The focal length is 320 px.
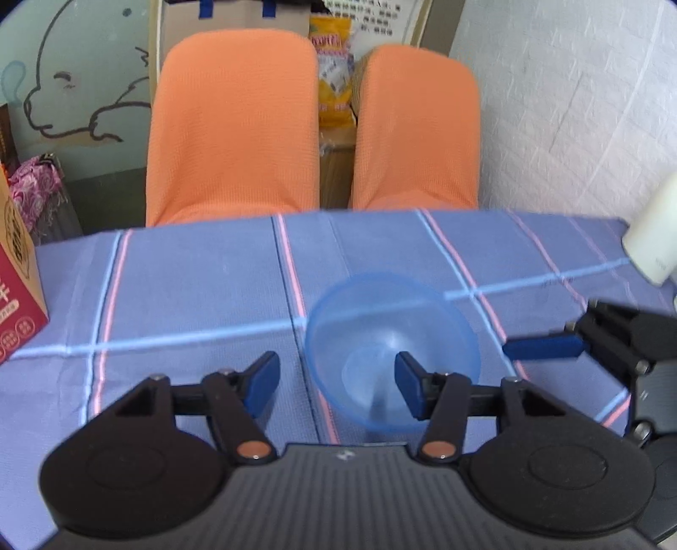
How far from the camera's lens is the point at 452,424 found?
6.9 centimetres

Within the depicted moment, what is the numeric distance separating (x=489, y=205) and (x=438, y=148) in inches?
12.76

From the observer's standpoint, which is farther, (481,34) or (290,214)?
(481,34)

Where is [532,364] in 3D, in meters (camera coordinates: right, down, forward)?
(0.150, 0.068, 0.220)

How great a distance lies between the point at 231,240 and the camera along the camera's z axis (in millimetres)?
250

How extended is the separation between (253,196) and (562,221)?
589 millimetres

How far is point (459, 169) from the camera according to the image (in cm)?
77.7

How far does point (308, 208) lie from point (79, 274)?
499 mm

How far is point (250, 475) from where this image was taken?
0.050 meters

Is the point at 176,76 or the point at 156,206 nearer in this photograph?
the point at 176,76

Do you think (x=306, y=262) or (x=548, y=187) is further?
(x=548, y=187)

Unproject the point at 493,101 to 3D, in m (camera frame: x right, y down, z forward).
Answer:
(0.466, -0.579, 0.816)

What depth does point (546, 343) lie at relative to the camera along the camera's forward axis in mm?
152

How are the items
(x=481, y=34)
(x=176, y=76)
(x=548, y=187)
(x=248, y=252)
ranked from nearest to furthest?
(x=248, y=252) → (x=176, y=76) → (x=548, y=187) → (x=481, y=34)

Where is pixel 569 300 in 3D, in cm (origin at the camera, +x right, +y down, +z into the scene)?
(24.1, 2.1, 28.2)

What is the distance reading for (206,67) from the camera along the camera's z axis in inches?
18.17

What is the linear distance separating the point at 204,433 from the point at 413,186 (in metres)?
0.757

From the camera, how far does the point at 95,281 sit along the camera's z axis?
0.194m

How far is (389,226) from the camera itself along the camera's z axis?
0.980ft

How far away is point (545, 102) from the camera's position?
63.2cm

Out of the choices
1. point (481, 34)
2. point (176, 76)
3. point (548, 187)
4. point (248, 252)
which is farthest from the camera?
point (481, 34)

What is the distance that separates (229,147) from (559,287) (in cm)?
60.8

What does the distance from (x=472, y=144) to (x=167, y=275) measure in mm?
808
